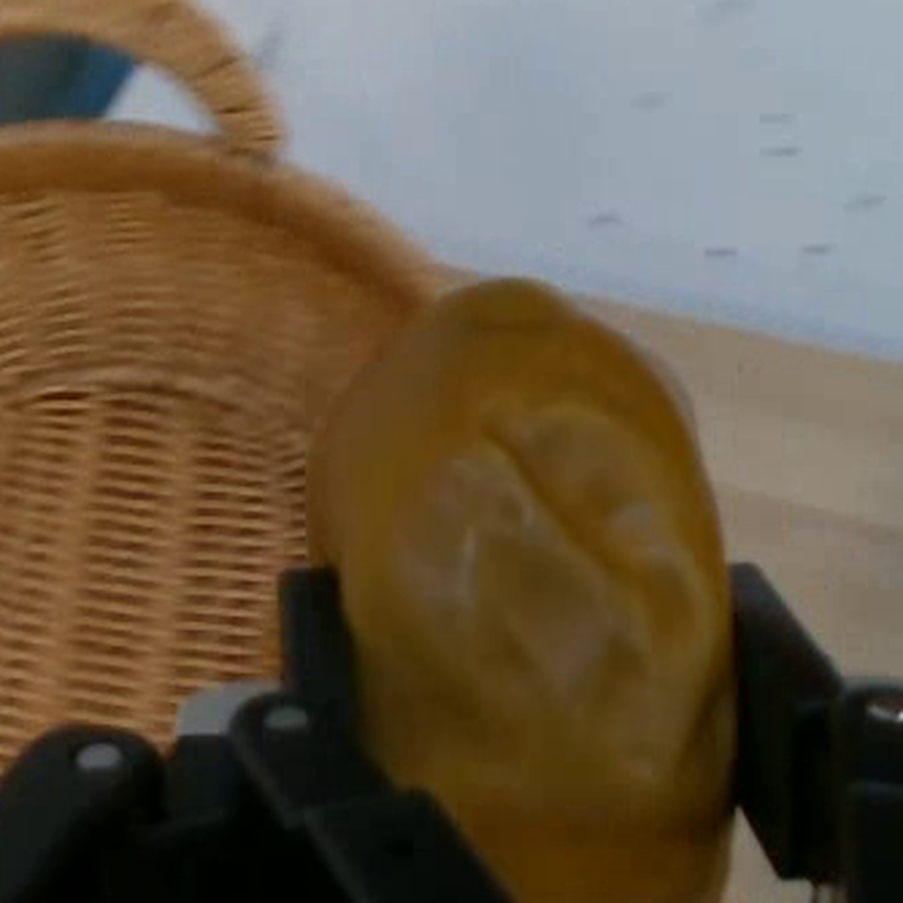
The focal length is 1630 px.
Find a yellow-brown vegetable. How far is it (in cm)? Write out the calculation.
Location: (509, 496)
Edges: (352, 629), (727, 576)
Span in the image = √((727 - 352)² + (629 - 576)²) = 379 px
Actual span ≈ 3.8 cm
Depth = focal length · actual span / span in the image = 1630 · 3.8 / 379 = 16.3 cm
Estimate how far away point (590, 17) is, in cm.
51.9
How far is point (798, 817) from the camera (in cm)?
15.2
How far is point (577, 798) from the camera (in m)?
0.155
